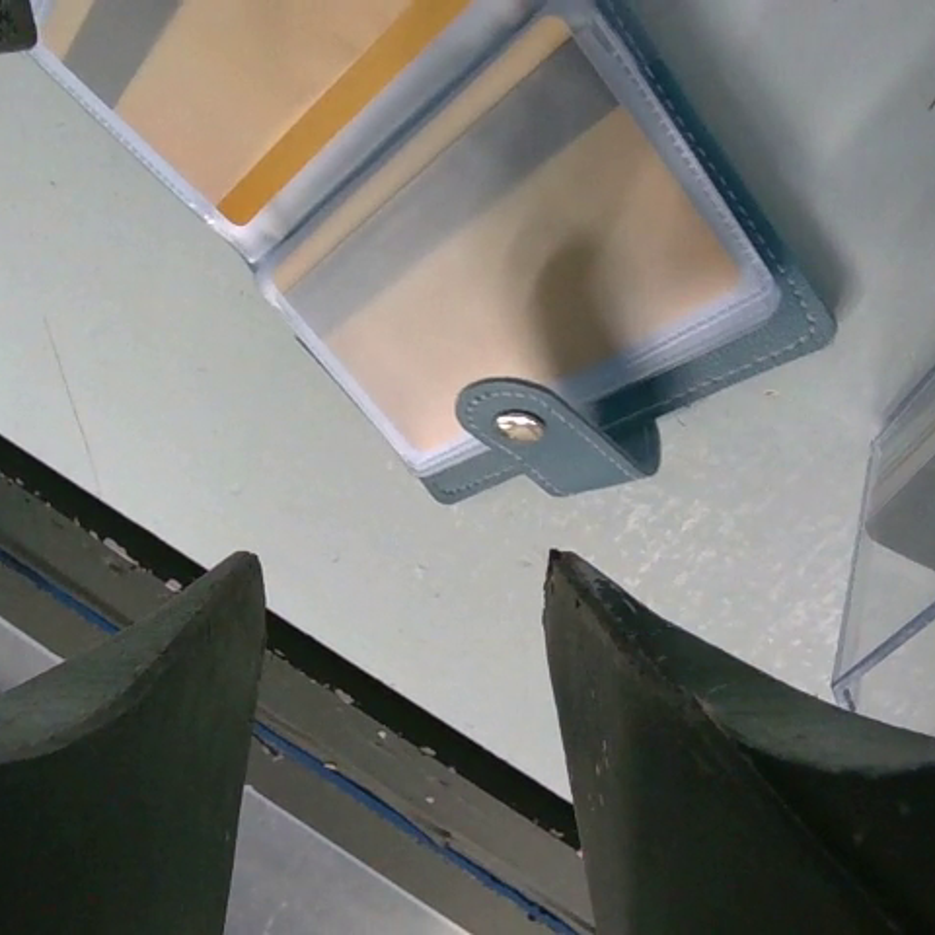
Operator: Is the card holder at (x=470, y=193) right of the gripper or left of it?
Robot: Right, no doubt.
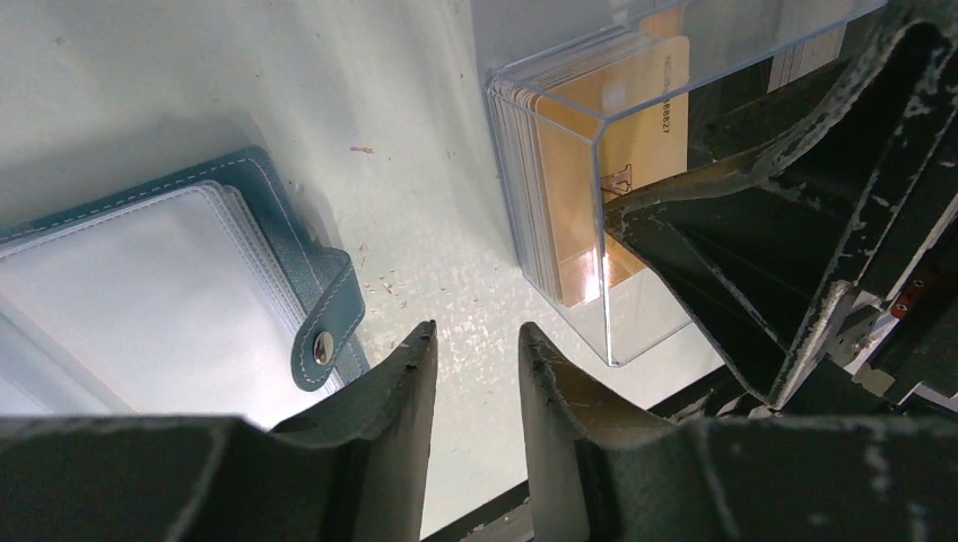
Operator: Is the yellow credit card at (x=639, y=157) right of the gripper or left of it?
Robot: Right, no doubt.
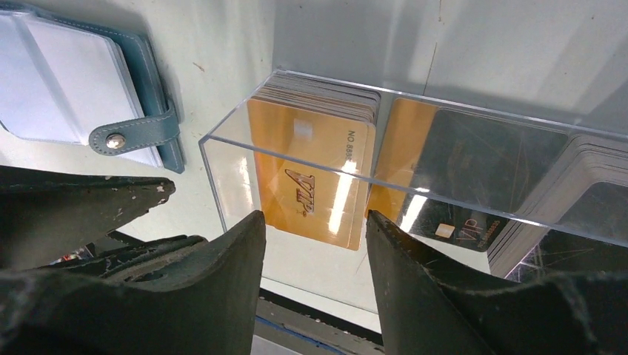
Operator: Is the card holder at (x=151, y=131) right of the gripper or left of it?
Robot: Left, no doubt.
